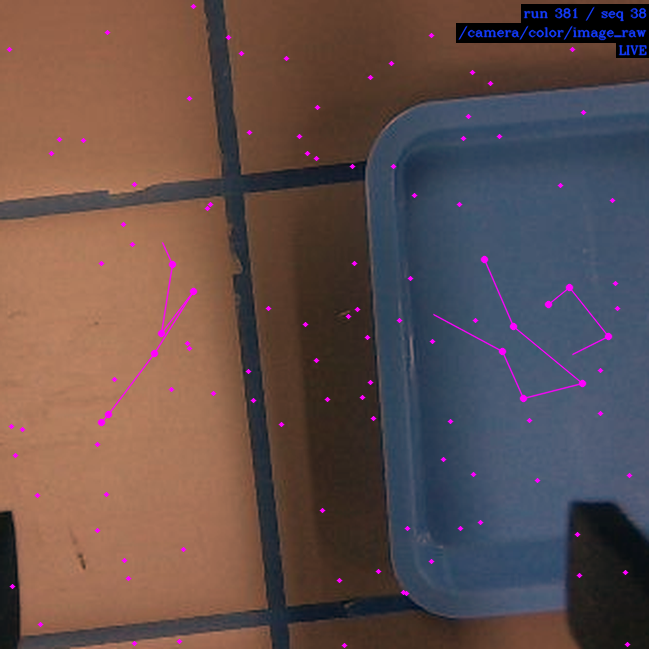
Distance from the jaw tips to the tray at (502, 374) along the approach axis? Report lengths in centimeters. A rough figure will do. 31cm
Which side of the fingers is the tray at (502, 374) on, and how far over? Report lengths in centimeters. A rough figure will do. 14cm right
